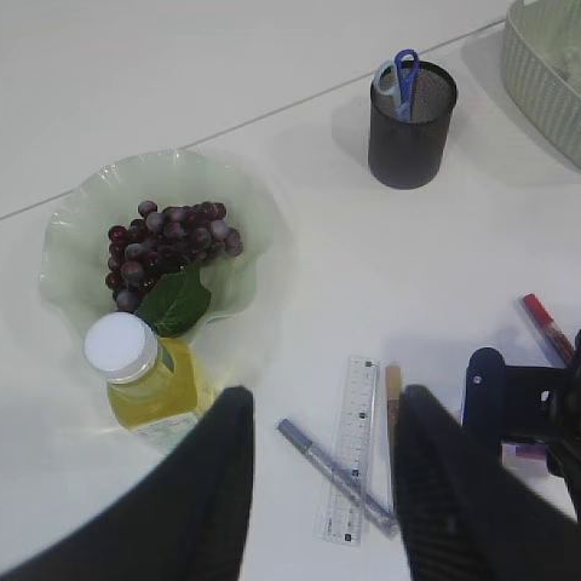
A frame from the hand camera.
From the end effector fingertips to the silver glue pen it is 40.6 cm.
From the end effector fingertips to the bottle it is 27.9 cm.
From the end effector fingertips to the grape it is 44.4 cm.
